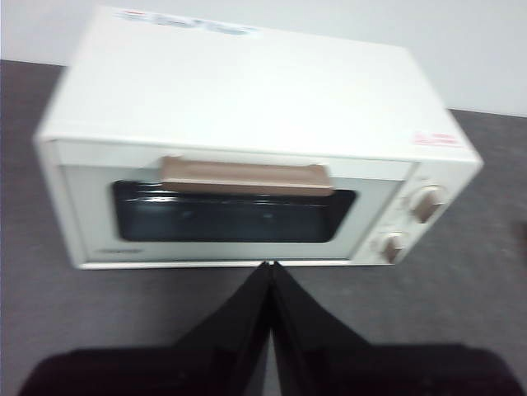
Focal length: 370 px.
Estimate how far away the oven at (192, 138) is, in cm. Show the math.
Real size: about 36.0 cm
Opposite edges: (35, 138), (466, 138)
Size in pixels = 466 - 35 = 431 px
Depth = focal length * real size / size in pixels = 370 * 36.0 / 431 = 30.9 cm
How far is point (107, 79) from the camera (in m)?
0.322
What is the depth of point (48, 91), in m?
0.611
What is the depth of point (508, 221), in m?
0.606
